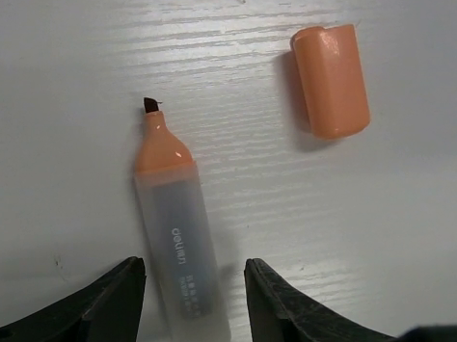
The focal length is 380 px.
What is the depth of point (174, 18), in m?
0.139
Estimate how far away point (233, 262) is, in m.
0.157
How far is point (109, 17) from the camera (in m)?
0.134
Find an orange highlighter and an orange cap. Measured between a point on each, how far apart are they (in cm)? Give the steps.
Orange highlighter: pixel (171, 198), depth ≈ 14.6 cm
Orange cap: pixel (327, 57), depth ≈ 13.7 cm
Offset across the image ≈ 7.7 cm
Depth offset = 14.6 − 13.7 = 0.9 cm
Distance = √(offset across the image² + depth offset²) = √(7.7² + 0.9²) = 7.8 cm
